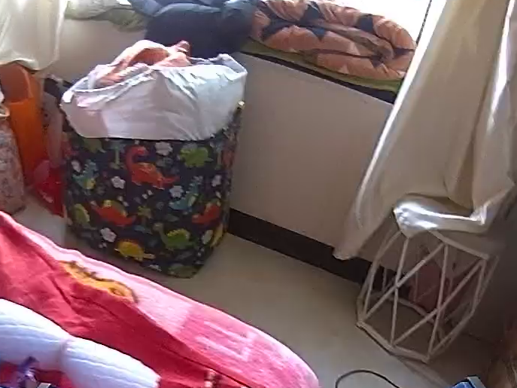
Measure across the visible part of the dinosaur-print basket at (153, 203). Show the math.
Physical span ~ 50.7 cm
Edges: (64, 196), (230, 189)
Span in the image = sqrt((230 - 64)**2 + (196 - 189)**2) = 166 px
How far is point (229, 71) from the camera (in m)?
1.252
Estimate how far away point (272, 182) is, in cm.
158.1
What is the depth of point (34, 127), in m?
1.503
